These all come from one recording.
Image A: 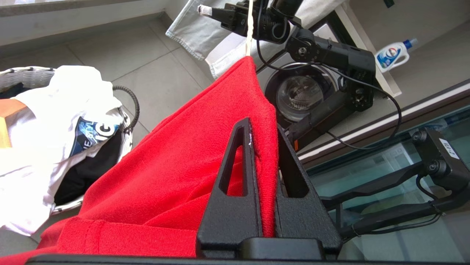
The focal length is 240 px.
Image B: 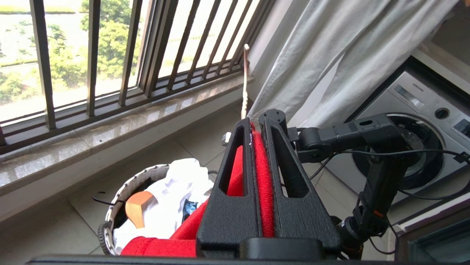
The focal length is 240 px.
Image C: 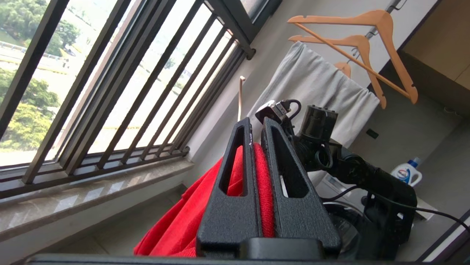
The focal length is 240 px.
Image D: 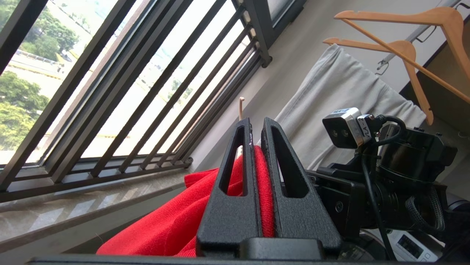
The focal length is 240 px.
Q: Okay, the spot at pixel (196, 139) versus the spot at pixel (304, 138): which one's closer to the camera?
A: spot at pixel (304, 138)
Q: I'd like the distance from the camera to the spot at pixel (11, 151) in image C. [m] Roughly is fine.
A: 0.7
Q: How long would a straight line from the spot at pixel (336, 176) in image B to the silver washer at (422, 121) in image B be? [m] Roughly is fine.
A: 0.7
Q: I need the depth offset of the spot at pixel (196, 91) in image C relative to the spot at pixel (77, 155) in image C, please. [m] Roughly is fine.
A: 0.5
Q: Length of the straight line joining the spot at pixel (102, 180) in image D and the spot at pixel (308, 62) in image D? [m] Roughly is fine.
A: 1.1
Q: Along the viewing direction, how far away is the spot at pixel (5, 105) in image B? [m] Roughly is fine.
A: 0.6
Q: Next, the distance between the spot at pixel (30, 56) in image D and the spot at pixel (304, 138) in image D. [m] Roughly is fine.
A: 0.7
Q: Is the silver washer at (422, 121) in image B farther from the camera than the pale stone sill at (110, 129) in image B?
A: yep
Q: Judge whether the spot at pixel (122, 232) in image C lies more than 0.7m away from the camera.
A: yep
